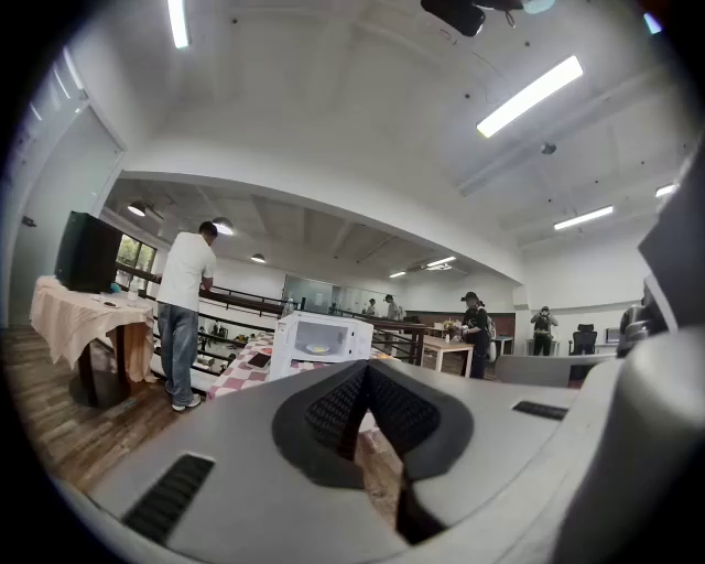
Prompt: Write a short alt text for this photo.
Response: Wide-angle gripper view of a bright indoor space with people and tables.

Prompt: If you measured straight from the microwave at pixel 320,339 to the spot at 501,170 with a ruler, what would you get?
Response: 3.06 m

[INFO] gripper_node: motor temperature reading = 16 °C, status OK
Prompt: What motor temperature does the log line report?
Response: 16 °C

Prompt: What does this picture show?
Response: A fisheye view over a grey gripper shows a large white room with a wooden floor, cloth-covered tables, a white microwave, and several people standing around.

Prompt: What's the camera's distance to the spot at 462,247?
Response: 2.38 m

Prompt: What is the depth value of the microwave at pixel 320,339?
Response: 1.02 m

